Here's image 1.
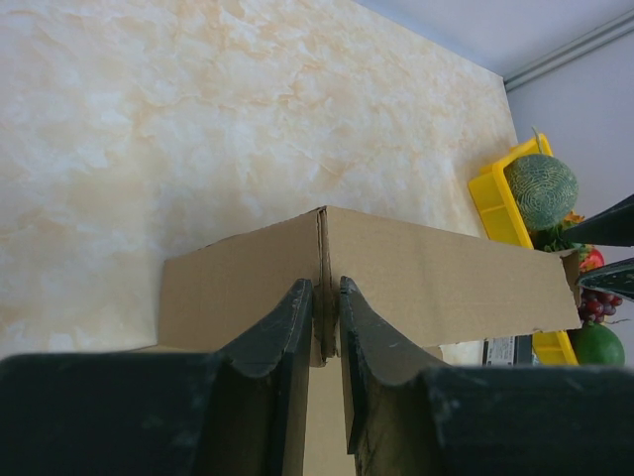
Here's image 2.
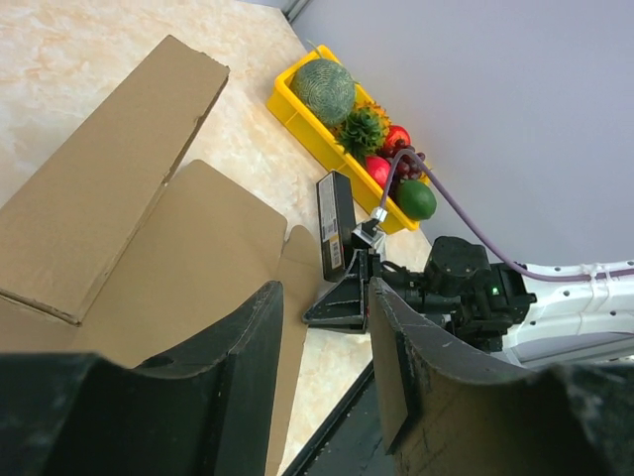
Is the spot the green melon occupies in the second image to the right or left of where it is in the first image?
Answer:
left
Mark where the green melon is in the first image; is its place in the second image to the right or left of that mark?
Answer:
left
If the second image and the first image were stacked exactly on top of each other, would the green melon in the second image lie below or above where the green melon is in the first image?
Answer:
above
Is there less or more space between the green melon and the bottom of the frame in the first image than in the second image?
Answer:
less
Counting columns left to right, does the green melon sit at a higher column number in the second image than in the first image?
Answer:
no
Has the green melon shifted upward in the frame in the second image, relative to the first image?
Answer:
yes
